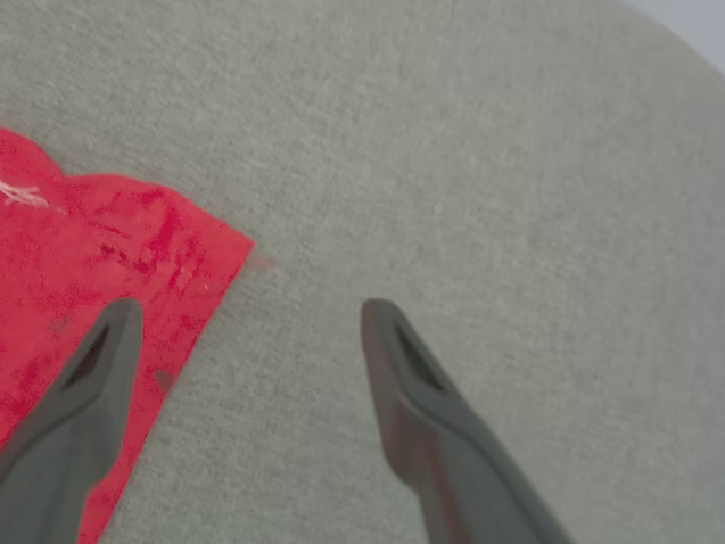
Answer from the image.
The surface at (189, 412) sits 184 mm from the camera.
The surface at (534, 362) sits 247 mm from the camera.
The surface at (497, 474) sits 77 mm from the camera.
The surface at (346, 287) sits 215 mm from the camera.
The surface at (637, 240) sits 283 mm from the camera.
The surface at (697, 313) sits 296 mm from the camera.
